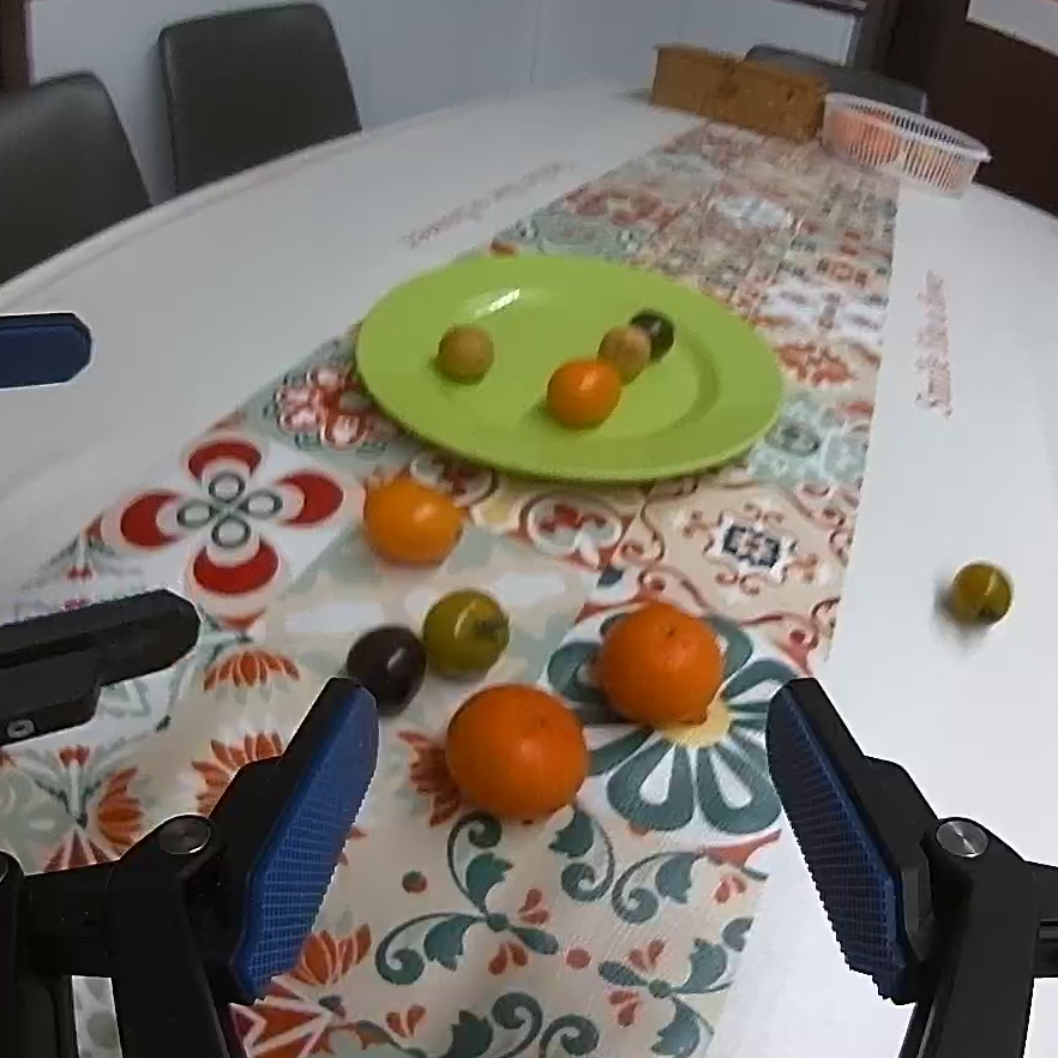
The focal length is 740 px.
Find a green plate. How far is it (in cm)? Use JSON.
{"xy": [704, 402], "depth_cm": 36.4}
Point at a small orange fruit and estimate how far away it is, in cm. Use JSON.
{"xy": [412, 521], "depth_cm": 25.9}
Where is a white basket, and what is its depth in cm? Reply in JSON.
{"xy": [891, 142], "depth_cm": 85.5}
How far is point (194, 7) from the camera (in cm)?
88.4
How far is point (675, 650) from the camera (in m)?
0.22
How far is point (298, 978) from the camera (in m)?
0.15
